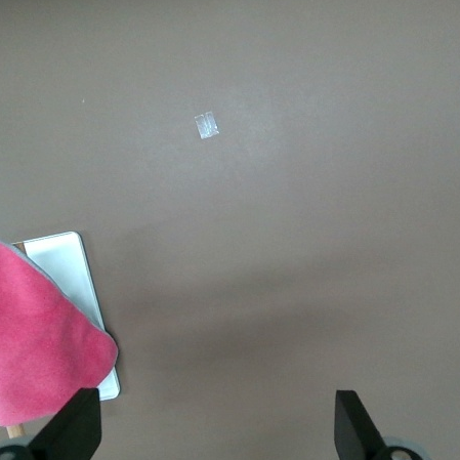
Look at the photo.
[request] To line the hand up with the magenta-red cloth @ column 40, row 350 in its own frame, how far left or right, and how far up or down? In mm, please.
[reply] 216 mm to the left and 76 mm down
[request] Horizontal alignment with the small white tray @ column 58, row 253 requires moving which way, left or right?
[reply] left
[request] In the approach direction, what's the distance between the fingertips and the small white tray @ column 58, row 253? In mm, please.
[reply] approx. 369 mm
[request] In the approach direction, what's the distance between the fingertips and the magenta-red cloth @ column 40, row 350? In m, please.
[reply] approx. 0.265 m
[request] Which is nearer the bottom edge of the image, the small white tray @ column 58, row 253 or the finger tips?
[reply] the finger tips
